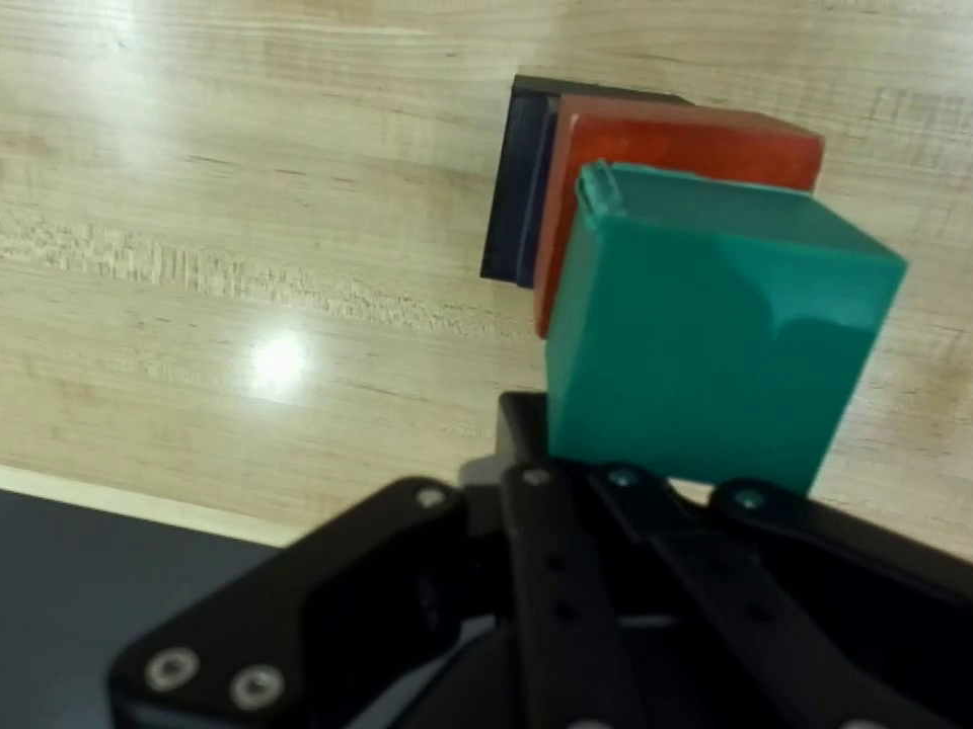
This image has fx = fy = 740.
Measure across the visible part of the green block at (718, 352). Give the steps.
Real size ~ 5.7 cm
Opposite edges: (696, 480), (747, 186)
Size in pixels = sqrt((747 - 696)**2 + (480 - 186)**2) = 298 px
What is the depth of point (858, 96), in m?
0.286
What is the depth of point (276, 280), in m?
0.361
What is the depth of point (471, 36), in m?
0.300
